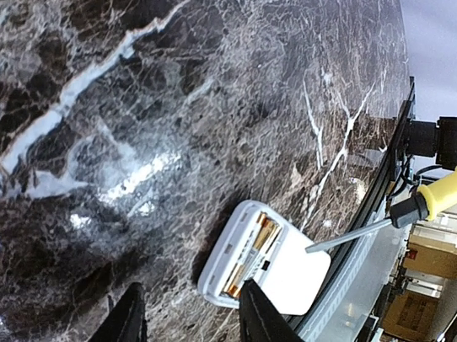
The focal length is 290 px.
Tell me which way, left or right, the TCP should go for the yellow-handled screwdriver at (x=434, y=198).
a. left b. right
b.
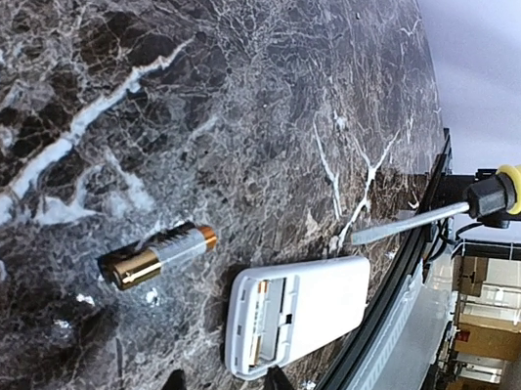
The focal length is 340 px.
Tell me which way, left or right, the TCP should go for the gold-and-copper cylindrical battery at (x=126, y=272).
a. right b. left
b.
